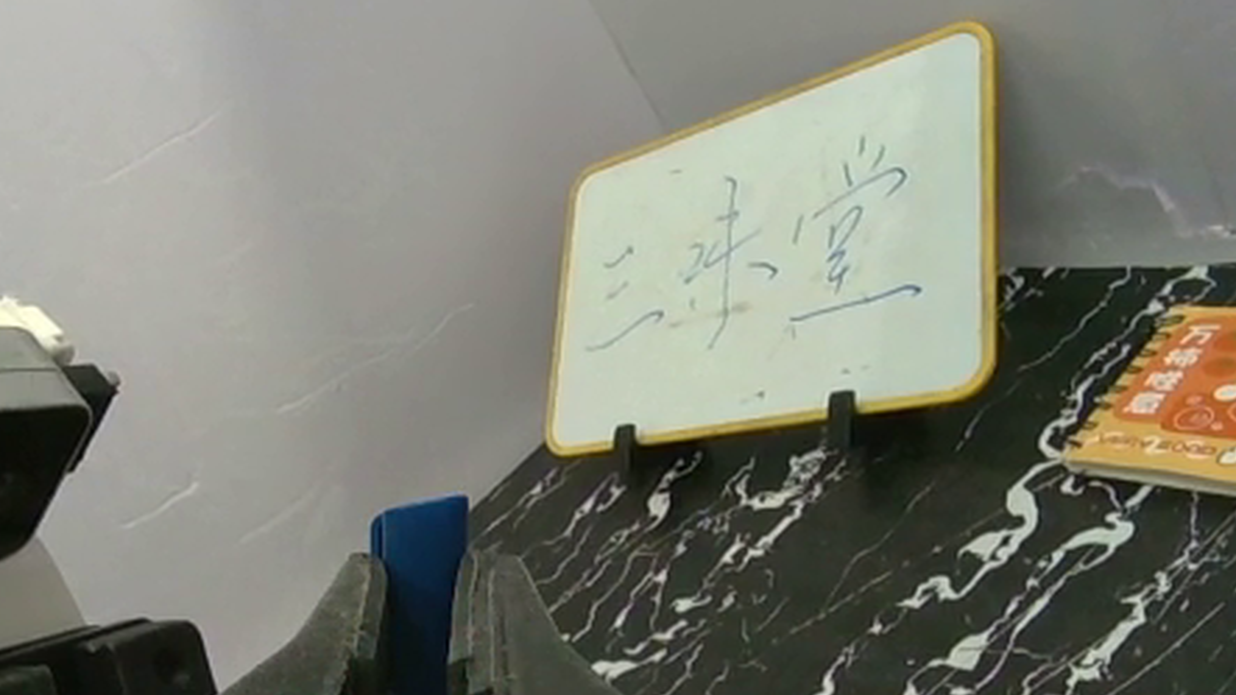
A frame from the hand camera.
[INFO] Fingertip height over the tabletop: 26 centimeters.
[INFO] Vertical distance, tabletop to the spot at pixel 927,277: 6 centimeters.
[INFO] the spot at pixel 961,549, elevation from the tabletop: 0 centimeters.
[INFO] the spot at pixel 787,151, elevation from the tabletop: 12 centimeters.
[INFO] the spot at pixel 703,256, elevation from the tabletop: 9 centimeters.
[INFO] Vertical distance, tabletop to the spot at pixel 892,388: 3 centimeters.
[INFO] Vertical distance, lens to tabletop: 33 centimeters.
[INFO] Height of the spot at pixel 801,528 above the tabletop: 0 centimeters.
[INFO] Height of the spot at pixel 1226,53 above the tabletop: 9 centimeters.
